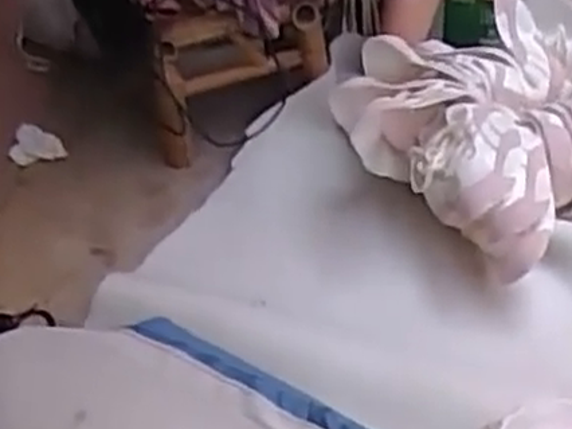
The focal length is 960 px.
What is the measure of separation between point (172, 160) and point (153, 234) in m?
0.225

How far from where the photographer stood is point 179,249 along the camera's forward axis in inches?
53.47

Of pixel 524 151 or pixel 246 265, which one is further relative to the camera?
pixel 246 265

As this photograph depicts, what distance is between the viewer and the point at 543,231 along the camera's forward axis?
3.753 feet

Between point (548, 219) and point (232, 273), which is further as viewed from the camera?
point (232, 273)

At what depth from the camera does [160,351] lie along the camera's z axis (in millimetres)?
1126

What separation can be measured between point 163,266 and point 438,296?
0.382 meters

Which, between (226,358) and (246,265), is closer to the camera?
(226,358)

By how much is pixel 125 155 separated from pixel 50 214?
0.220 meters

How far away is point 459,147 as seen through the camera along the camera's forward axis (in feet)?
4.037

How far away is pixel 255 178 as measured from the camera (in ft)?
4.988

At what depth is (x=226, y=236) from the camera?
1379 millimetres

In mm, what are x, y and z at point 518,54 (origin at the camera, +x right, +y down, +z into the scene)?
(347, -238, 1418)

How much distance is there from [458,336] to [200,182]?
52.7 centimetres

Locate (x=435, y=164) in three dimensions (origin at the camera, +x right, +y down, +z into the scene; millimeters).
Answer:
(194, -65, 1242)

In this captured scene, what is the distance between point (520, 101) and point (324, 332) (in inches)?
16.89

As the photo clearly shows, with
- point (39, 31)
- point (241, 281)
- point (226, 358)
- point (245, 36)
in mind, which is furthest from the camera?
point (39, 31)

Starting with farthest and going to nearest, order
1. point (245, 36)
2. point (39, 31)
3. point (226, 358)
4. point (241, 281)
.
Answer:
point (39, 31), point (245, 36), point (241, 281), point (226, 358)

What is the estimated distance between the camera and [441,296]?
1.230 meters

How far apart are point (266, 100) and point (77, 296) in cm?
43.9

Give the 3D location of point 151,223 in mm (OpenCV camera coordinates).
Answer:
(-199, 14, 1424)

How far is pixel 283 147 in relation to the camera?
149.3 cm

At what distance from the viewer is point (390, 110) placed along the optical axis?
1279 millimetres
